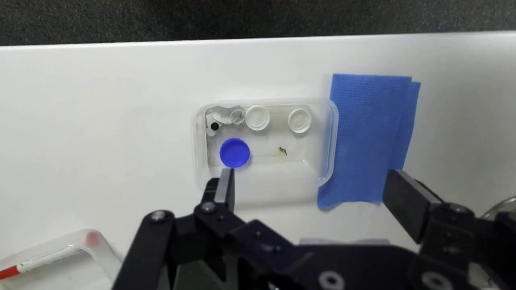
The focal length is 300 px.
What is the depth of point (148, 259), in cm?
8.9
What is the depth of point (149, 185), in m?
0.38
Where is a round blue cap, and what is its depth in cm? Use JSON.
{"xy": [235, 153], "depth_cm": 37.7}
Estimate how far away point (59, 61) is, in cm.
31.3
